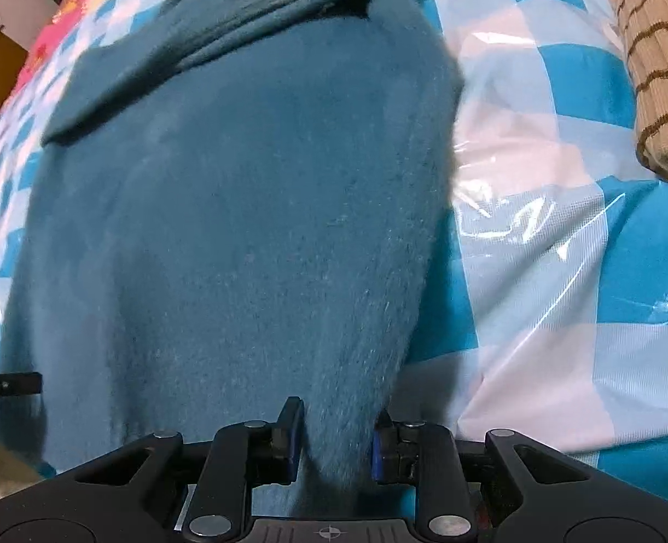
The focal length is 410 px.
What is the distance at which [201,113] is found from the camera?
0.865 feet

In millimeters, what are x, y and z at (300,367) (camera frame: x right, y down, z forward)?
(-14, 39, 163)

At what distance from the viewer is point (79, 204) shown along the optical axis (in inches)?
11.97

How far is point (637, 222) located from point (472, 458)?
9.9 centimetres

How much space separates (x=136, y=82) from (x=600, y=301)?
36.5 cm

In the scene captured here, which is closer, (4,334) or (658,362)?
(658,362)

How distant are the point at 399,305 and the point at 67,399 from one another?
237 mm

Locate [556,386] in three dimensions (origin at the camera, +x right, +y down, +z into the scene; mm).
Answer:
(69, 34, 110)

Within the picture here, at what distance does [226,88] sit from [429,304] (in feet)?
0.707

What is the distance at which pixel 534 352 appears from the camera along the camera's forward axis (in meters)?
0.111

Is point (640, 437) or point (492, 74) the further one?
point (492, 74)

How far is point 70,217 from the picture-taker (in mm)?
304

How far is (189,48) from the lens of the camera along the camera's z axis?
11.11 inches

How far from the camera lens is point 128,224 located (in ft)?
0.826

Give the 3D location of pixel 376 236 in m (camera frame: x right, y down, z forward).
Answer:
(0.016, -0.014, 0.155)

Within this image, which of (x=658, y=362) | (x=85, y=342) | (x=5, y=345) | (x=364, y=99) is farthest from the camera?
(x=5, y=345)

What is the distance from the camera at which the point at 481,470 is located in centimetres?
7.7

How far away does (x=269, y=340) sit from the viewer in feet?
0.575

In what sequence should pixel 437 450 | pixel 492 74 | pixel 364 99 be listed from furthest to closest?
pixel 364 99, pixel 492 74, pixel 437 450

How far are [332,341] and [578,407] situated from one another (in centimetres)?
8.5

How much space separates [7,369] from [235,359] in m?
0.275

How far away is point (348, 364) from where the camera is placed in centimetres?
12.6

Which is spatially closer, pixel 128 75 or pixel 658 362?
pixel 658 362
